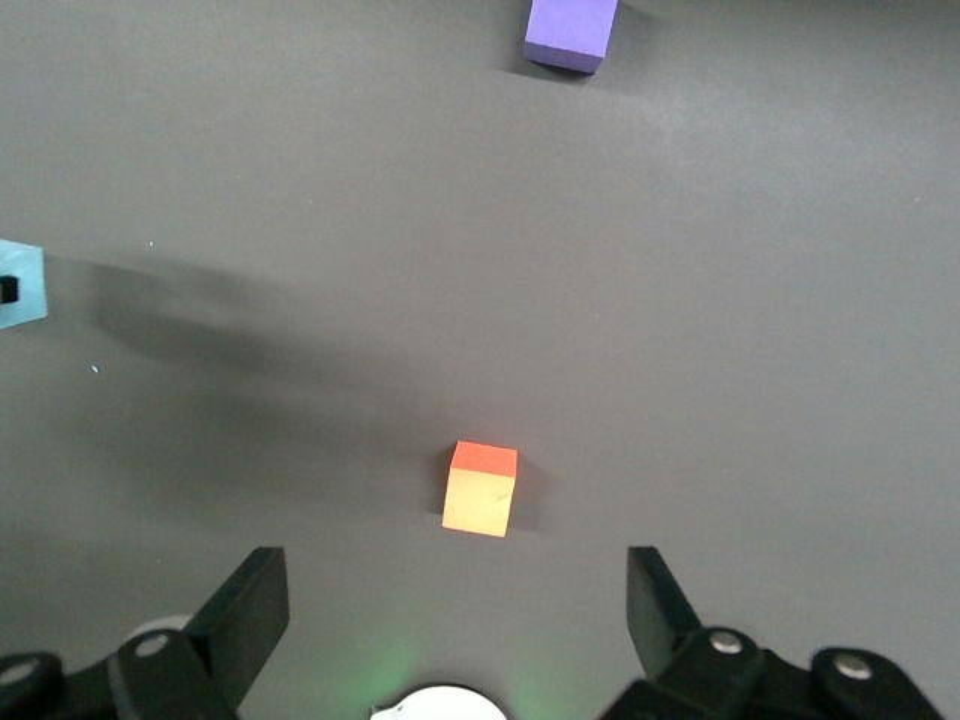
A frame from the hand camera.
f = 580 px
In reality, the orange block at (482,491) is 6.2 centimeters wide.
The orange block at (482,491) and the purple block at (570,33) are 37.9 centimeters apart.
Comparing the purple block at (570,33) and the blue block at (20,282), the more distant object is the blue block.
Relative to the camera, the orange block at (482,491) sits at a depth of 52.6 centimeters.
